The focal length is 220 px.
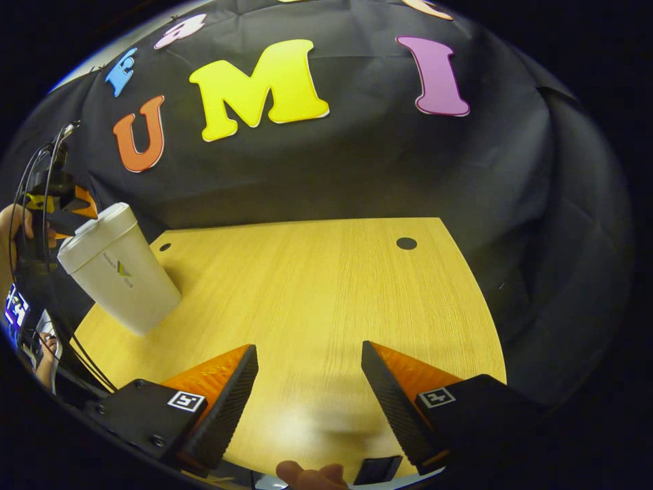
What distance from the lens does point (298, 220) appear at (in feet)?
2.28

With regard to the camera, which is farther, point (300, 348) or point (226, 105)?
point (226, 105)

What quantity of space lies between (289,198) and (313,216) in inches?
3.94

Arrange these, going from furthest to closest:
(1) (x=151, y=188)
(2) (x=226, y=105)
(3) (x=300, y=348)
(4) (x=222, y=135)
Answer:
(1) (x=151, y=188)
(4) (x=222, y=135)
(2) (x=226, y=105)
(3) (x=300, y=348)

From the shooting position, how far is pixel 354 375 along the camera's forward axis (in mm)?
284

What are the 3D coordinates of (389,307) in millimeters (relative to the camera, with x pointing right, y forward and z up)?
(124, 396, -137)

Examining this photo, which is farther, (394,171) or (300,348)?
(394,171)

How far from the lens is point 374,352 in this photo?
128 mm

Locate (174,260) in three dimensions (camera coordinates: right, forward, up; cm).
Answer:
(-51.1, 60.7, -5.8)

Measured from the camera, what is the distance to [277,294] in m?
0.46

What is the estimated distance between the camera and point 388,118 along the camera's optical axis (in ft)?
1.46

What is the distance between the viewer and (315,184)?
1.969 ft

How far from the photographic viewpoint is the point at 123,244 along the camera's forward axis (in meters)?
0.29

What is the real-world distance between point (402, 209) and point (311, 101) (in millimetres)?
436

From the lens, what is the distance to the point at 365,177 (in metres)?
0.57

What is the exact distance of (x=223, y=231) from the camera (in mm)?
737

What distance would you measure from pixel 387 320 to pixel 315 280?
0.621ft

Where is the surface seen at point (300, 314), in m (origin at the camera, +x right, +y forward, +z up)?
(-0.048, 0.403, -0.154)

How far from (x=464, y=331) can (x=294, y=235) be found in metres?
0.54

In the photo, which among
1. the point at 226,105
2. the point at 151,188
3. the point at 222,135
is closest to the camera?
the point at 226,105

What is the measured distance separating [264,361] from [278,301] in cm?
15.1

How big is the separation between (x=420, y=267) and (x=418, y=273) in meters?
0.02
